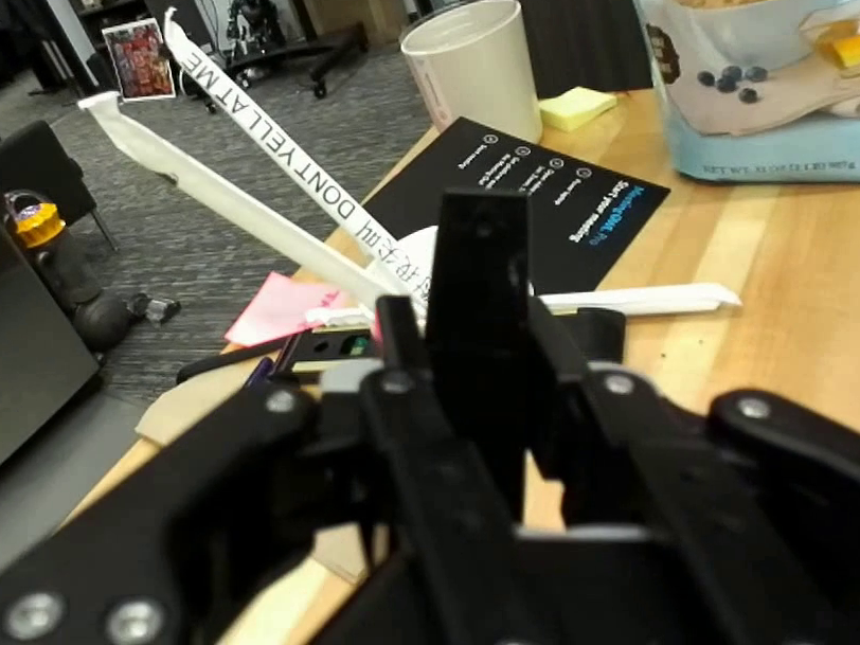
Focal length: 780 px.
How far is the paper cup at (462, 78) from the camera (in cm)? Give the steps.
Physical span ≈ 9.2 cm
Endpoints: (418, 86), (529, 66)
Span in pixels = √((529 − 418)² + (86 − 66)²) = 113 px
Distance from the camera = focal length × physical span ÷ span in pixels = 780 × 9.2 ÷ 113 = 63.5 cm
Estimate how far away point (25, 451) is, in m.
2.718
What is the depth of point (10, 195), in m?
2.769
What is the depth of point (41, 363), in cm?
266.2
